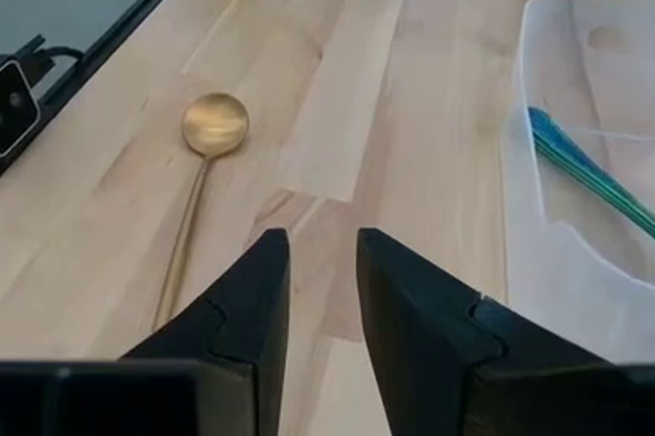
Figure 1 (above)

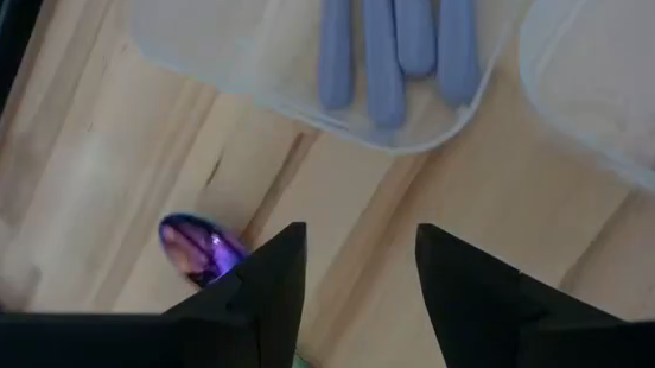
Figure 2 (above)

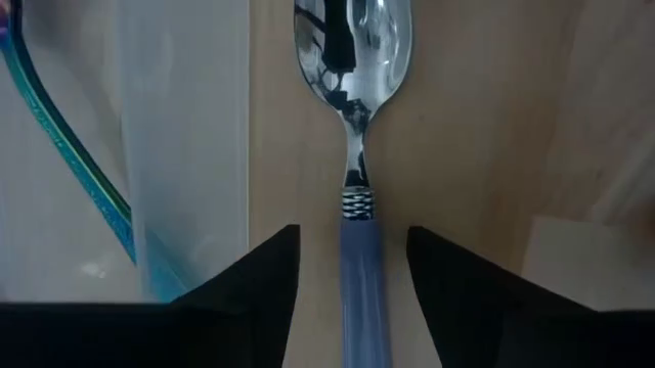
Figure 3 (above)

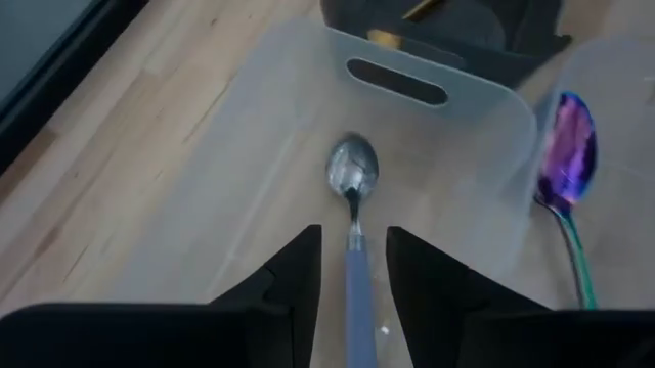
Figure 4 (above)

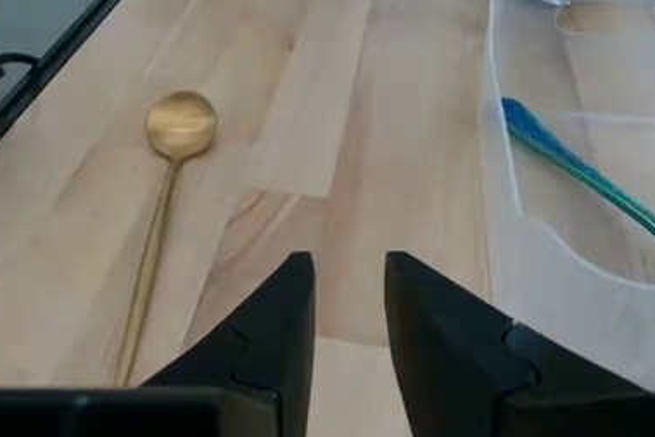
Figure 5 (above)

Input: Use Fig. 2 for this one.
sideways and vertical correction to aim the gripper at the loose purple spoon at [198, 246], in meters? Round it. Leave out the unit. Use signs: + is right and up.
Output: -0.09, -0.05
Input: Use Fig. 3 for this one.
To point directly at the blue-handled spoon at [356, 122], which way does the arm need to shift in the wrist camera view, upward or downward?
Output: up
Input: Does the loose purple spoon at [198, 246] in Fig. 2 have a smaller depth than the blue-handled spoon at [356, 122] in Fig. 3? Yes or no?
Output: no
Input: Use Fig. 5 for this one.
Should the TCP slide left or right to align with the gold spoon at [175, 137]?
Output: left
